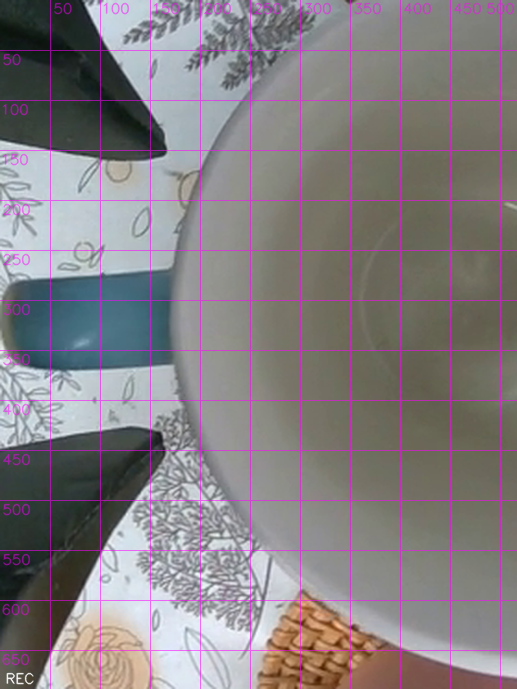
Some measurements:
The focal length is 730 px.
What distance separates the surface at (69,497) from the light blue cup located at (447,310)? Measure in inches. About 4.1 inches, straight-line.
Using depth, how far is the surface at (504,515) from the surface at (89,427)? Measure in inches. Around 5.1 inches.
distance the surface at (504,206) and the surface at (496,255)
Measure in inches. Looks like 0.5 inches.
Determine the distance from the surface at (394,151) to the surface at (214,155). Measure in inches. Roughly 1.9 inches.
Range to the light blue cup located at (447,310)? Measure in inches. Depth: 6.9 inches.
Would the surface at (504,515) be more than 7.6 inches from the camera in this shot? No.
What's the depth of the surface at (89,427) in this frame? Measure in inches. About 8.3 inches from the camera.
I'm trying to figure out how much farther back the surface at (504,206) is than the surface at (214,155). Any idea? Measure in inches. Something like 3.1 inches.
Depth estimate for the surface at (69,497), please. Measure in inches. Approximately 4.2 inches.
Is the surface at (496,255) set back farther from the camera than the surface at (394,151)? Yes.
